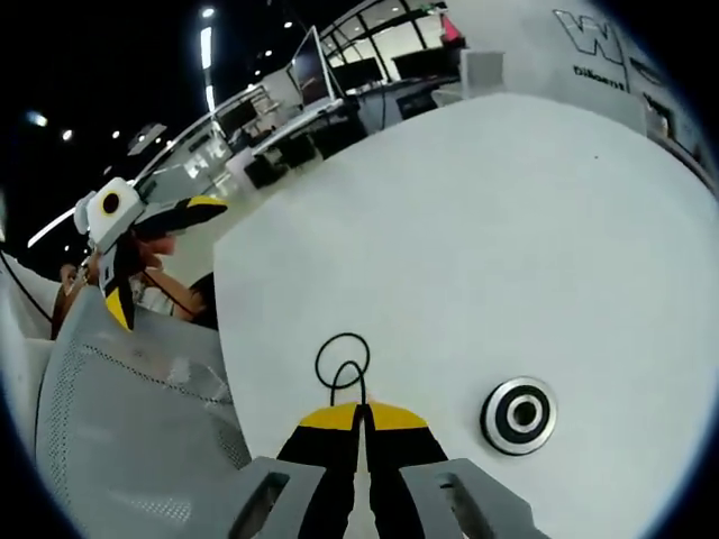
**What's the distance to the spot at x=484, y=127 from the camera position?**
35.4 cm

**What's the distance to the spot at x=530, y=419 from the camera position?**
8.1 cm

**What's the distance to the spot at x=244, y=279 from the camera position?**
28.9 cm

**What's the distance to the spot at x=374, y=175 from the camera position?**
33.7 cm

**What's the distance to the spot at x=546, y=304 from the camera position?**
13.0 cm

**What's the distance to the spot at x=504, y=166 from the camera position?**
24.6 cm

